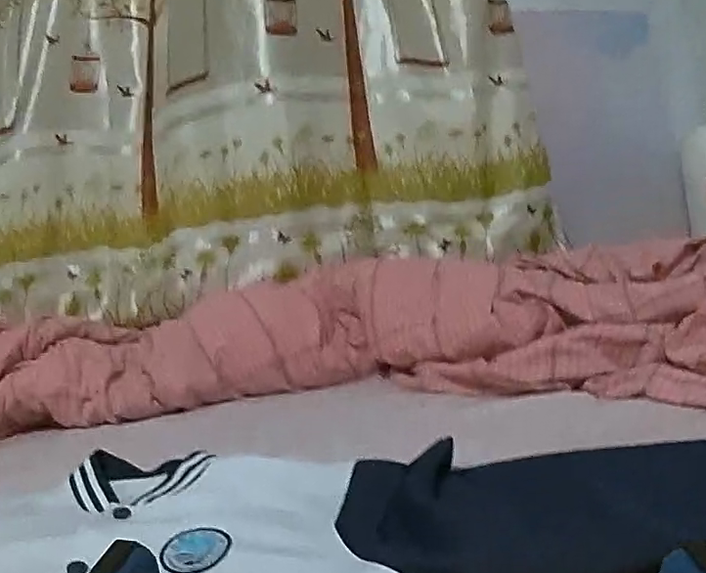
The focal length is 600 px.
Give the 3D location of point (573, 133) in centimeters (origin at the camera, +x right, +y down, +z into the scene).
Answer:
(54.1, -39.7, 140.6)

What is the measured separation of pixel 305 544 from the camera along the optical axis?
1.380 ft

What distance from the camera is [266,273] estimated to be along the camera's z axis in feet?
4.070

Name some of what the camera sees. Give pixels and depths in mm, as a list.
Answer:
- sleeve [607, 513]: 362 mm

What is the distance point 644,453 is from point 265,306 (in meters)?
0.752

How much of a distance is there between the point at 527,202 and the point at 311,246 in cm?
51.0

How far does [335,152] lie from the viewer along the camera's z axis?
4.269 feet

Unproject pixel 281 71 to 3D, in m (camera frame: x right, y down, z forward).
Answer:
(-0.161, -0.470, 1.251)

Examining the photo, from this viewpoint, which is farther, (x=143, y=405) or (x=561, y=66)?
(x=561, y=66)

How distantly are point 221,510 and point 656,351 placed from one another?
0.548m

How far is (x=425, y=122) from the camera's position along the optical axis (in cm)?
132.7

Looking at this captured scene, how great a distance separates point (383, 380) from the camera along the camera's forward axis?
100.4 centimetres

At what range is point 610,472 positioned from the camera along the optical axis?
0.431 metres

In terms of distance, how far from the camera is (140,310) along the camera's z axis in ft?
4.357

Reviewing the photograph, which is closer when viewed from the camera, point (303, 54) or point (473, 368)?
point (473, 368)

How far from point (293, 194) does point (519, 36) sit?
2.342ft

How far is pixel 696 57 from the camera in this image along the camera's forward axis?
1.360 meters

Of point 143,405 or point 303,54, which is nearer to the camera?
point 143,405
